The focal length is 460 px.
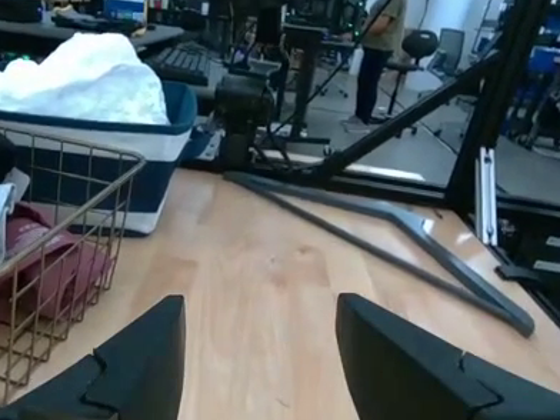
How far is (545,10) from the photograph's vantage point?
2.225 feet

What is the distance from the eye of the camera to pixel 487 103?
0.724 meters

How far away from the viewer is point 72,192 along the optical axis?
17.73 inches

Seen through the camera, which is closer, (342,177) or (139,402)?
(139,402)

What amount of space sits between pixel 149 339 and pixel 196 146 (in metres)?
0.498

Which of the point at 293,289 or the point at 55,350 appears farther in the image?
the point at 293,289

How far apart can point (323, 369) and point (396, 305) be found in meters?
0.143

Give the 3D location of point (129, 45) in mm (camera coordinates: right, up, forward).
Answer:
(-182, 199, 545)

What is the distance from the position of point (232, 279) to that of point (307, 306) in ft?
0.261

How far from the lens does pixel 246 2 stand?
561mm

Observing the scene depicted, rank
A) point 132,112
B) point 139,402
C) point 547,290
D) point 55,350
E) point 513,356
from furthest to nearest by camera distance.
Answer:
1. point 547,290
2. point 132,112
3. point 513,356
4. point 55,350
5. point 139,402

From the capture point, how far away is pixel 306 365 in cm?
37.0

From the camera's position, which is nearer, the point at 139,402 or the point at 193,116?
the point at 139,402

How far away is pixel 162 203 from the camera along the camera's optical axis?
20.16 inches

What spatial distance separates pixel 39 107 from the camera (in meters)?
0.447

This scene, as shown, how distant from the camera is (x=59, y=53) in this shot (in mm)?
495

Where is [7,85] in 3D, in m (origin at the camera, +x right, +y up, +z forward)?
(-0.286, 0.132, 0.455)

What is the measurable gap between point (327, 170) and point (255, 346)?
0.429 metres

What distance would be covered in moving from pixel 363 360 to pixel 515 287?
545 millimetres

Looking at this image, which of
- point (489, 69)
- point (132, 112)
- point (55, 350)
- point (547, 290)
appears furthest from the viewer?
point (489, 69)

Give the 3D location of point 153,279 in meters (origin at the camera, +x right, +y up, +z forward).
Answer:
(-0.123, -0.067, 0.435)

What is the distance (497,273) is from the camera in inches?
23.41

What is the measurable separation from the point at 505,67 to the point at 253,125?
0.362 m
